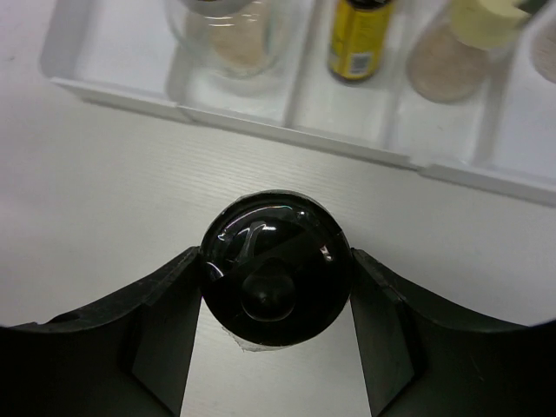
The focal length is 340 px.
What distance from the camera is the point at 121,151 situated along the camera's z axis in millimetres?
322

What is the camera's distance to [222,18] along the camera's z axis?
0.23 metres

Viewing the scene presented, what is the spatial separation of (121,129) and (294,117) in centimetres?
16.5

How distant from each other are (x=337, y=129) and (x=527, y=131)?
0.16 meters

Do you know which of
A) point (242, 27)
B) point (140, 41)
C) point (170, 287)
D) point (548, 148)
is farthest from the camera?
point (140, 41)

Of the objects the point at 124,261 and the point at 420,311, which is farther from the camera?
the point at 124,261

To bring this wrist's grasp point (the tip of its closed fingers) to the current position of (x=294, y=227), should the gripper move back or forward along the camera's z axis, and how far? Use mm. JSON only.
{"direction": "back", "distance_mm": 22}

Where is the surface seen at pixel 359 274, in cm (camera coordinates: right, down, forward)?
(3.0, 2.4, 12.3)

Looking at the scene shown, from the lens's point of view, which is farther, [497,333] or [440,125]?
[440,125]

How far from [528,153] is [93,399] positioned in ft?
1.10

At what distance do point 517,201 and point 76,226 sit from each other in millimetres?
392

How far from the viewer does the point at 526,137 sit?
11.07 inches

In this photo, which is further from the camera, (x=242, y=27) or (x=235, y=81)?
(x=235, y=81)

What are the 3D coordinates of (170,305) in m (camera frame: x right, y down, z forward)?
(-0.032, 0.030, 0.104)

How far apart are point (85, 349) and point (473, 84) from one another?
11.96 inches

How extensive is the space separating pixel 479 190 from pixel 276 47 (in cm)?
21.3

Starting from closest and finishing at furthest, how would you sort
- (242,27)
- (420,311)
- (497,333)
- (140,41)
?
1. (497,333)
2. (420,311)
3. (242,27)
4. (140,41)

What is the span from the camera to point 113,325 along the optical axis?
0.231 ft

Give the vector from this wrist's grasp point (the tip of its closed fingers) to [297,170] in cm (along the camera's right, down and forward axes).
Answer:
(2.0, -5.3, 15.3)

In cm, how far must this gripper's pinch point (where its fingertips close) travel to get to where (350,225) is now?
16.0

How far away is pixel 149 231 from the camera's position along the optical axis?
31.4 cm

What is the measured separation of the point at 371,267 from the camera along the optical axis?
0.11 meters

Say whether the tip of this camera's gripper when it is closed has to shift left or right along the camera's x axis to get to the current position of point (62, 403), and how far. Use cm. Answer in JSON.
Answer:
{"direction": "left", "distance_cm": 3.7}

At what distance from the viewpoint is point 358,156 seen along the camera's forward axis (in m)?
0.29

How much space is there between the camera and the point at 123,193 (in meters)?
0.32

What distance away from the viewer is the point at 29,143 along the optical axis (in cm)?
33.3

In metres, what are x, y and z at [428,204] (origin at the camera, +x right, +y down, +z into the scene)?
(0.130, -0.002, 0.288)
